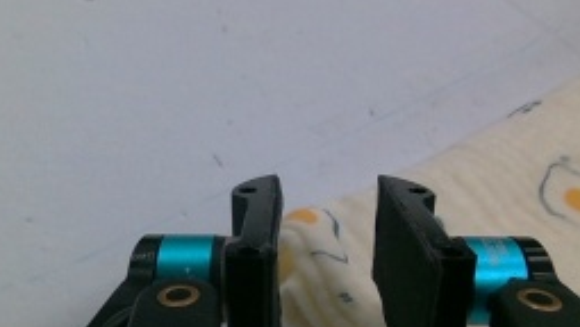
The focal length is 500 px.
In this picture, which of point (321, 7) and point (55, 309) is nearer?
point (55, 309)

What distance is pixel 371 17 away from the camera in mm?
237

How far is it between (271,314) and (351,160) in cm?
10.7

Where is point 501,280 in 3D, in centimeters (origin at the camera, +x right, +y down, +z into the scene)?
(3.3, 1.8, 7.7)

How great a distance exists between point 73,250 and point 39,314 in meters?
0.02

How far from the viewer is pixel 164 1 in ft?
0.71

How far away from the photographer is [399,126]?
0.632 ft

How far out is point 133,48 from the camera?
0.19 meters

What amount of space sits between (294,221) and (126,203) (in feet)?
0.20

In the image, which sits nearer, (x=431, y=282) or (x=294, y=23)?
(x=431, y=282)

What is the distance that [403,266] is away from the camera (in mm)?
85

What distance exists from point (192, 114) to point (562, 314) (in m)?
0.14

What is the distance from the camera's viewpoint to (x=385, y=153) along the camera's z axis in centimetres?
18.2

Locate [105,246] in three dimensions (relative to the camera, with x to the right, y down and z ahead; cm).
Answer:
(-5.3, 2.4, 13.8)

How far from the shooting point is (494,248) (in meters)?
0.08

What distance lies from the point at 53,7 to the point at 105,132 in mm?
72

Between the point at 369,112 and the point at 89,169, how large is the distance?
0.343 ft

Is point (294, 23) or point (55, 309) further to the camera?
point (294, 23)

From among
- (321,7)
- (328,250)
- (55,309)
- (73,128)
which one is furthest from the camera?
(321,7)

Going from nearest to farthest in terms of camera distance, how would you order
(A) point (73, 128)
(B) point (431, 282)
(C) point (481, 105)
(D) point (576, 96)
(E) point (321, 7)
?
(B) point (431, 282), (A) point (73, 128), (D) point (576, 96), (C) point (481, 105), (E) point (321, 7)

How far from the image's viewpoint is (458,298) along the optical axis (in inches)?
2.89

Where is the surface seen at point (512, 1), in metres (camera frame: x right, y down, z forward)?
(0.119, -0.087, 0.272)

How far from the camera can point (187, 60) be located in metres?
0.20
